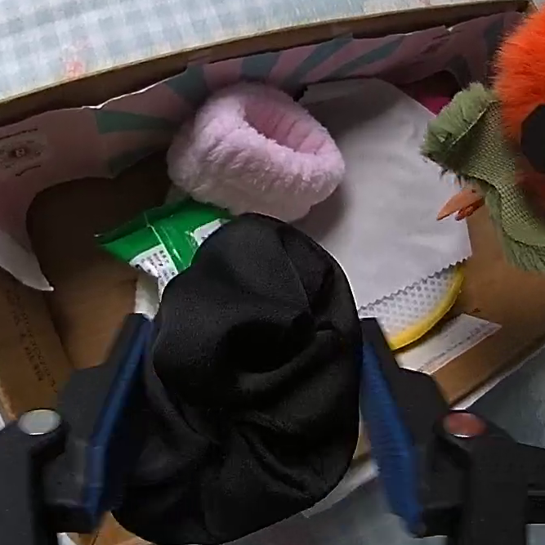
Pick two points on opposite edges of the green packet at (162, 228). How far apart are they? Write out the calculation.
Actual size ≈ 4.2 cm
Opposite edges: (131, 265), (189, 197)
Apparent size = sqrt((189 - 131)^2 + (265 - 197)^2) = 89 px
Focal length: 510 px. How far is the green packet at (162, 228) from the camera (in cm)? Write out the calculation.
Distance = focal length * actual size / apparent size = 510 * 4.2 / 89 = 24.1 cm
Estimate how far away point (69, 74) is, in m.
0.272
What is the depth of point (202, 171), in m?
0.216
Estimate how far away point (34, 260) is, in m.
0.227
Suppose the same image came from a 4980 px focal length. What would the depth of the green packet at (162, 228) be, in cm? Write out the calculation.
Distance = focal length * actual size / apparent size = 4980 * 4.2 / 89 = 235.0 cm
